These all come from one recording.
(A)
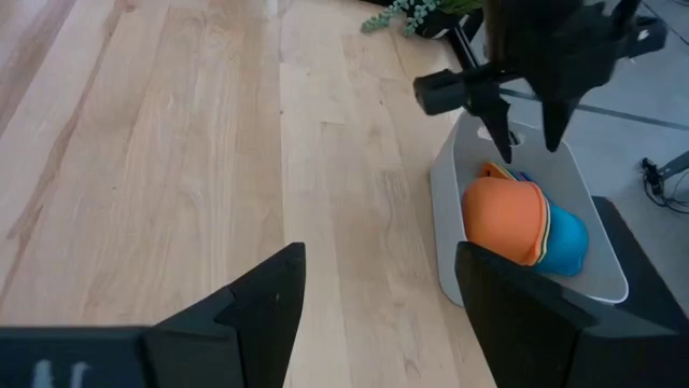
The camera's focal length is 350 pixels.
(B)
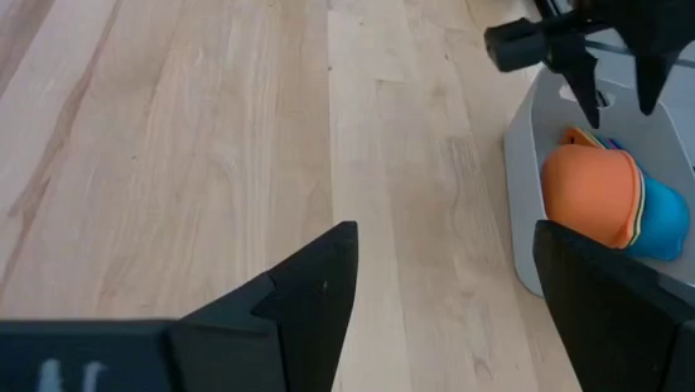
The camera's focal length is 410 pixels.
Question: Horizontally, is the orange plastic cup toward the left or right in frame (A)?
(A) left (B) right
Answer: (B)

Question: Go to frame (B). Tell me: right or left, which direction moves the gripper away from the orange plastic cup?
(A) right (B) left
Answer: (B)

